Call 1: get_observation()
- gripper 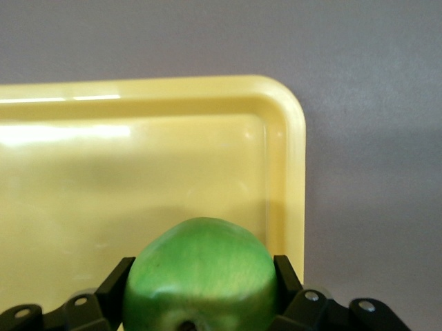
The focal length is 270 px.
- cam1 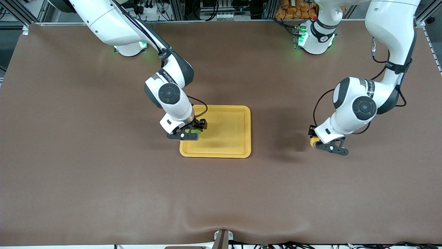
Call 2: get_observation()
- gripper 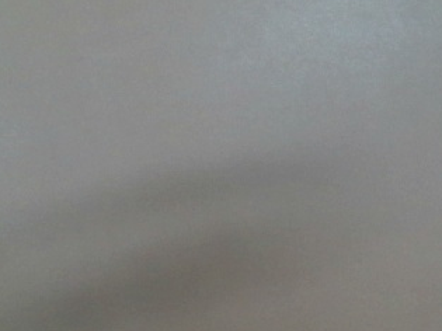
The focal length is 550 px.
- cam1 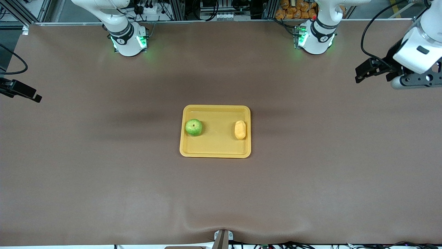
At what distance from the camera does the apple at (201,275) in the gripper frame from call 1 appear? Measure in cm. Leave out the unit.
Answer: 11.6
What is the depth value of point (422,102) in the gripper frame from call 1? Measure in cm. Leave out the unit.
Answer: 20.4
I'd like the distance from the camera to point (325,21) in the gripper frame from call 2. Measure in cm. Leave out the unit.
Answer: 54.9
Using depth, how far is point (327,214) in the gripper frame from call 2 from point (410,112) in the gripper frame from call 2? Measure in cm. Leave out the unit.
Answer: 13.5
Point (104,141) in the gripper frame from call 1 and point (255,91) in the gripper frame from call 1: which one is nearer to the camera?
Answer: point (255,91) in the gripper frame from call 1
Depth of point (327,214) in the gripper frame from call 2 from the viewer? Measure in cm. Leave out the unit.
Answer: 57.6
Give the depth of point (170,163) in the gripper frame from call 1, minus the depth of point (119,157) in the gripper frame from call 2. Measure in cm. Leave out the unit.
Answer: -37.2
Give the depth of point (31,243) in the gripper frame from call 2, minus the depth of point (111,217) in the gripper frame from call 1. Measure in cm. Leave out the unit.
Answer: 38.6
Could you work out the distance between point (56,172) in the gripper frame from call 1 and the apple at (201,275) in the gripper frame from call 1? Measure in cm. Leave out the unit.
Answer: 17.3
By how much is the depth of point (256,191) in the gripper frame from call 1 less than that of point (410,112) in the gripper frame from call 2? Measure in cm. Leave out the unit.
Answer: 34.1
